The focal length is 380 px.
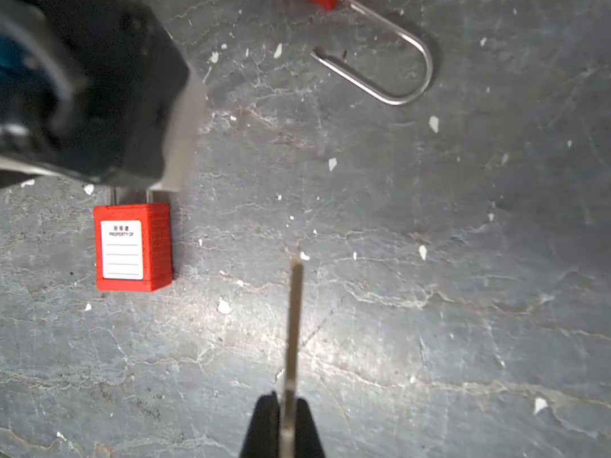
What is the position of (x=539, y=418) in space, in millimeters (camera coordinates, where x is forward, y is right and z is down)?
(185, 104, 79)

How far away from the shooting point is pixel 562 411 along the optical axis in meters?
0.18

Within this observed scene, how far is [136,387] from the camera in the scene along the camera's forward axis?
0.790ft

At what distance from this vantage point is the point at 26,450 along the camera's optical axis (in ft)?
0.90

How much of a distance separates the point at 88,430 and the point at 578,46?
33.7cm

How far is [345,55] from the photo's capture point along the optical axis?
0.18m

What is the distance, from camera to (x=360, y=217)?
0.633ft

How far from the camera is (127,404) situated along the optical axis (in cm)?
24.4

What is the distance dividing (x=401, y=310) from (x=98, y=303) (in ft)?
0.61

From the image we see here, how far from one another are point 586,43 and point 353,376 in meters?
0.18

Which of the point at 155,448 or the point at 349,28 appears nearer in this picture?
the point at 349,28

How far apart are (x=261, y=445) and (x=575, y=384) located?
0.16 m

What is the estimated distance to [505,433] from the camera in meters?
0.19

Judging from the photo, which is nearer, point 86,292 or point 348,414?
point 348,414

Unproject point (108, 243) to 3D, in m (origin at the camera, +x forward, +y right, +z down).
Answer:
(0.208, -0.111, 0.007)

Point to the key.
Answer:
[295, 322]

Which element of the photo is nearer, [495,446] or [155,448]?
[495,446]

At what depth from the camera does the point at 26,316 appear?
0.26 metres
